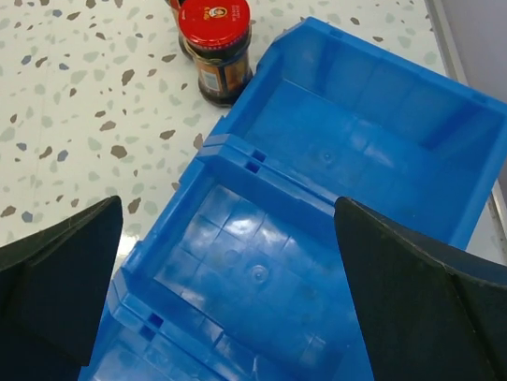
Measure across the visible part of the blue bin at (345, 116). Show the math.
Real size ≈ 23.8 cm
Edge pixels: (252, 79), (491, 186)
Apparent size = √((491 − 252)² + (186 − 79)²) = 262 px
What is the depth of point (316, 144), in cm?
42.3
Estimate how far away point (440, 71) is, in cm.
44.3
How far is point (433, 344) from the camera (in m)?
0.076
